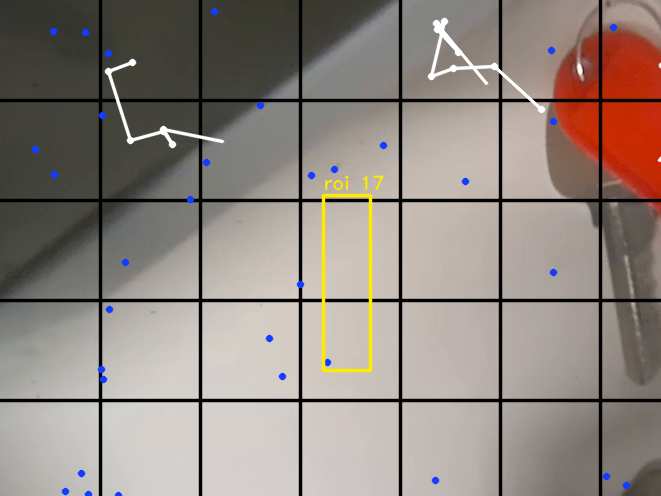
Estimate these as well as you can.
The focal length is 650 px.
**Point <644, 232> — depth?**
12.2 cm

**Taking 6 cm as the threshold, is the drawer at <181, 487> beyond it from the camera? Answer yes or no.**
yes

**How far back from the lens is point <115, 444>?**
16.2 cm

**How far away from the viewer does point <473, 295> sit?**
13.5 cm

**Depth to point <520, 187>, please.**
13.3 cm

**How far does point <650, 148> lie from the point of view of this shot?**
10.8 cm

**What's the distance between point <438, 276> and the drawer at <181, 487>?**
7.0 cm

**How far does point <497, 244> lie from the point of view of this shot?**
13.4 cm

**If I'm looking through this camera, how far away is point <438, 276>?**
13.8 cm

